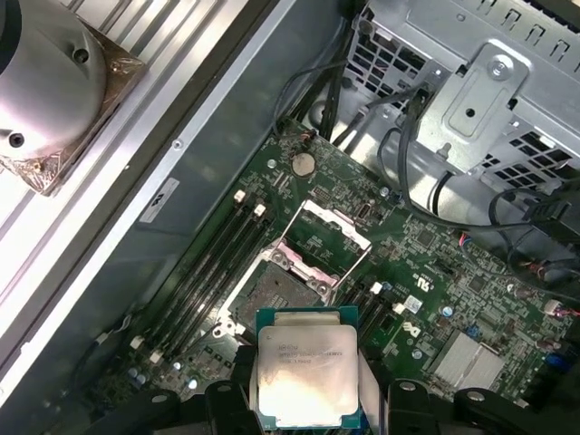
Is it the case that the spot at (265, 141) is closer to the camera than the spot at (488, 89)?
no

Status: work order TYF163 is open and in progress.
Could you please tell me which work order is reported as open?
Work order TYF163

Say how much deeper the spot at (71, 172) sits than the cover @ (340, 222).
3.2 inches

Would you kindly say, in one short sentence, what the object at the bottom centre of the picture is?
It is a computer processor (CPU) held in a gripper.

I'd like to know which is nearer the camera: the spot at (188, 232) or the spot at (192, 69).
the spot at (188, 232)

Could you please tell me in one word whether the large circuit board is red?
Green

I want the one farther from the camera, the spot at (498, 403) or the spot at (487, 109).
the spot at (487, 109)

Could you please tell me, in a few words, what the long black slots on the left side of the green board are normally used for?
Holding memory modules

